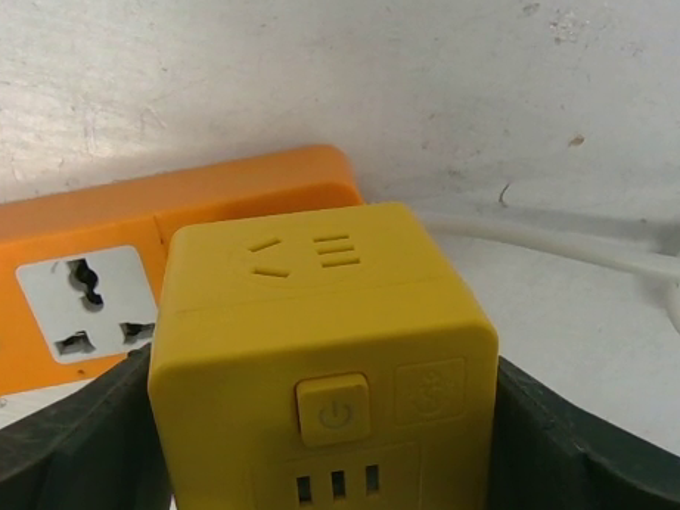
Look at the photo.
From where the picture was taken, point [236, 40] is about 7.2 in away.
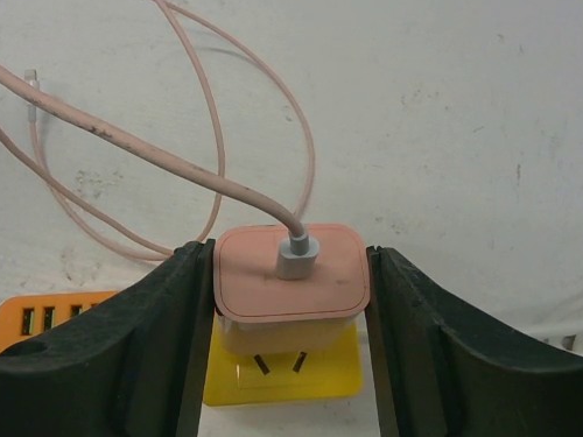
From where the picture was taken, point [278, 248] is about 5.1 in away.
